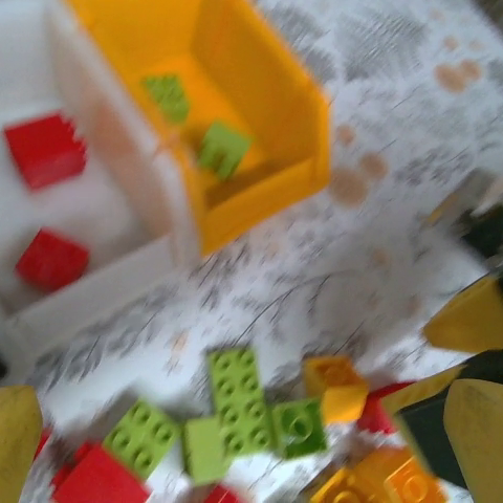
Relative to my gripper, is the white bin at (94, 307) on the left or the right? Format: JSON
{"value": "left"}
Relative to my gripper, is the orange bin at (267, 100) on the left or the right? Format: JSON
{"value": "right"}
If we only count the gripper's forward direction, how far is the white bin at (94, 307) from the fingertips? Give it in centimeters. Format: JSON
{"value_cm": 12.1}
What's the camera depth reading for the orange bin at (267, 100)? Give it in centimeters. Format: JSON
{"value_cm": 30.7}
